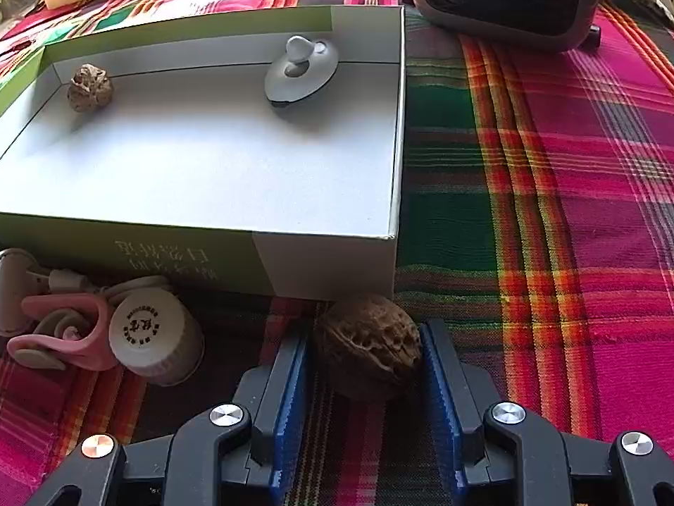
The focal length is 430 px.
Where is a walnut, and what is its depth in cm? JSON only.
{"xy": [368, 350], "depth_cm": 10.4}
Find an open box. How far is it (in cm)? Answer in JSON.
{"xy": [322, 258], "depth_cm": 11.6}
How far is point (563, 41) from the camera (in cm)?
21.9
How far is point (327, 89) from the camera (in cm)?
21.0
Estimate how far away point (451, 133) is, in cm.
18.8
